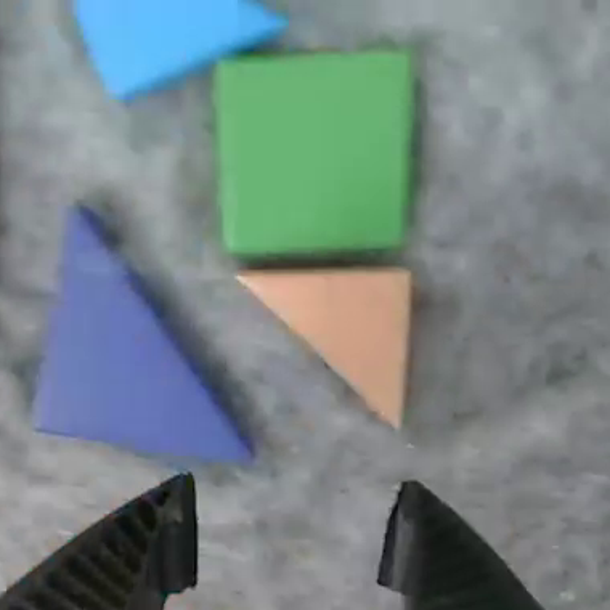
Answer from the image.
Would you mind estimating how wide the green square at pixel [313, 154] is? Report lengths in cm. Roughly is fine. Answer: about 3 cm
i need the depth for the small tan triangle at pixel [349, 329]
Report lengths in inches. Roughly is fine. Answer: about 6 in
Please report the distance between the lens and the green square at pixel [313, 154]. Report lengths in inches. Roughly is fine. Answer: about 5 in
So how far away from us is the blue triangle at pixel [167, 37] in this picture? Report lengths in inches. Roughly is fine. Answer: about 5 in
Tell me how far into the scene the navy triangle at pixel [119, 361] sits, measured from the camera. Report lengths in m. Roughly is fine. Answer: about 0.15 m
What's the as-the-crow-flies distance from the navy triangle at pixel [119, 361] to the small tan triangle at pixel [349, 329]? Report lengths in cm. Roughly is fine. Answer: about 5 cm
